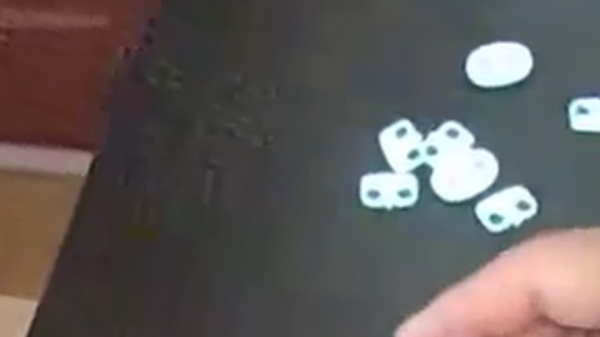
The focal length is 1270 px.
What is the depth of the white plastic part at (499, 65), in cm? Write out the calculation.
Endpoints: (464, 65), (533, 65)
True size ≈ 2.4 cm
Apparent size = 533 - 464 = 69 px
Distance = focal length · true size / apparent size = 1270 · 2.4 / 69 = 44.2 cm
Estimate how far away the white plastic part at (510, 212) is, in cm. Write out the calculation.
Endpoints: (479, 222), (534, 195)
True size ≈ 2.0 cm
Apparent size = √((534 - 479)² + (222 - 195)²) = 61 px
Distance = focal length · true size / apparent size = 1270 · 2.0 / 61 = 41.6 cm
